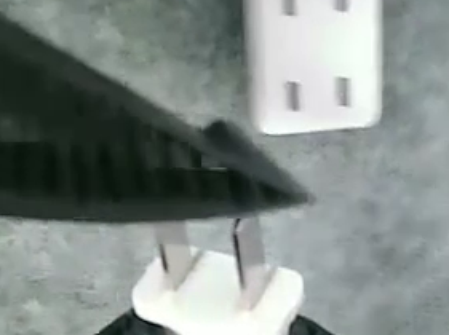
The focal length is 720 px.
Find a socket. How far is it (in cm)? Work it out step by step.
Pixel: (312, 3)
Opposite edges: (245, 7), (381, 3)
Size in pixels = sqrt((381 - 245)^2 + (7 - 3)^2) = 136 px
Physical size: about 3.1 cm
Depth = focal length * physical size / size in pixels = 720 * 3.1 / 136 = 16.4 cm
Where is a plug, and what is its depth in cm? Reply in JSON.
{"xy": [218, 316], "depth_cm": 11.2}
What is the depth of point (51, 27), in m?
0.182
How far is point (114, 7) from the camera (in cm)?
18.0
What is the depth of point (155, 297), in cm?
11.7
